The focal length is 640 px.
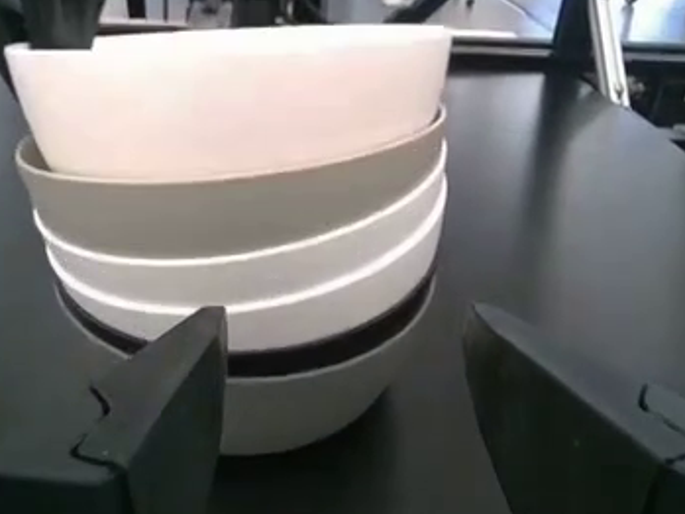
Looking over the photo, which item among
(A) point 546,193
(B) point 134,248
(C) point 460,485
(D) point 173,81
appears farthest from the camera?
(A) point 546,193

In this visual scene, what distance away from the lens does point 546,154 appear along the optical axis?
0.54 meters

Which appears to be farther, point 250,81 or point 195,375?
point 250,81

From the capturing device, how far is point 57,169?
17.9 centimetres

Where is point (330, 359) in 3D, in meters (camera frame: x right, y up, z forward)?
(-0.004, -0.033, 0.205)

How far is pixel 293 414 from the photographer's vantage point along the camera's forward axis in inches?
8.66

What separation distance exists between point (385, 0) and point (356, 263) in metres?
0.99

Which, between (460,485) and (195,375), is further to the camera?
(460,485)

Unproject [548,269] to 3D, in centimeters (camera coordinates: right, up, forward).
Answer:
(12.3, -0.7, 39.3)

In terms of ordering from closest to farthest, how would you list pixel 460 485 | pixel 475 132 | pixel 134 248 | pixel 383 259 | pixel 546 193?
1. pixel 134 248
2. pixel 383 259
3. pixel 460 485
4. pixel 546 193
5. pixel 475 132

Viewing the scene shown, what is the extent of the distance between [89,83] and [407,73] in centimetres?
8.6

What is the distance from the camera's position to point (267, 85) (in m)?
0.15

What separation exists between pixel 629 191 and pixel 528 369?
45.5 cm

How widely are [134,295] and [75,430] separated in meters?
0.12

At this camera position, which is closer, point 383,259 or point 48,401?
point 383,259

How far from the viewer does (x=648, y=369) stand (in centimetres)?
32.6

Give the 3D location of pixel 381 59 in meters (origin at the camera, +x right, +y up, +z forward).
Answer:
(0.010, 0.053, 0.170)

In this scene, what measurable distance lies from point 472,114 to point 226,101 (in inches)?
18.86

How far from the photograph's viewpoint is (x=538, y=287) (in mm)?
376

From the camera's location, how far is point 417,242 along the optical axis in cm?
20.8

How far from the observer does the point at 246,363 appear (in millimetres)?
194

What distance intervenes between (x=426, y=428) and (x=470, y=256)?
0.477ft

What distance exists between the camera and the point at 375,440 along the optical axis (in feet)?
0.90
